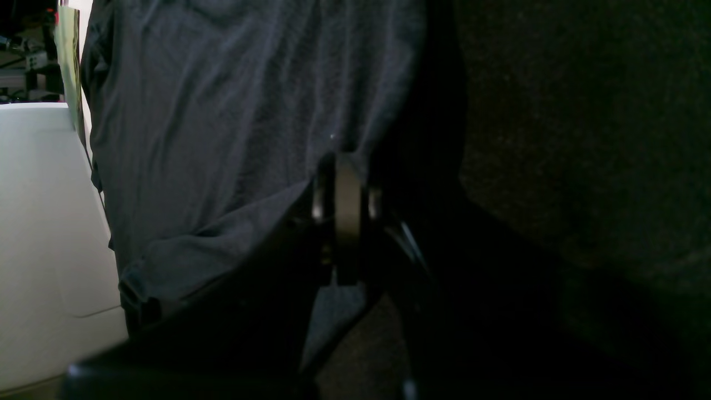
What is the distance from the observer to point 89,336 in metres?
0.599

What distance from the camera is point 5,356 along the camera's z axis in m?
0.533

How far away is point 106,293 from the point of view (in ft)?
2.106

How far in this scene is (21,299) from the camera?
0.576 metres

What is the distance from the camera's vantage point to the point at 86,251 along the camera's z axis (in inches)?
25.88

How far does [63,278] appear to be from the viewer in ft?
2.032

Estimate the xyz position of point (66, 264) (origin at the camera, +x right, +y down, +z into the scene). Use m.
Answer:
(-0.609, 0.134, 0.633)

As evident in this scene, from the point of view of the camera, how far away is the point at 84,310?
2.011 feet

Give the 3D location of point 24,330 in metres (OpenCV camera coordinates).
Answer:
(-0.626, 0.245, 0.560)

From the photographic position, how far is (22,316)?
56.7 centimetres

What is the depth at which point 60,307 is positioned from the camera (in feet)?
1.963
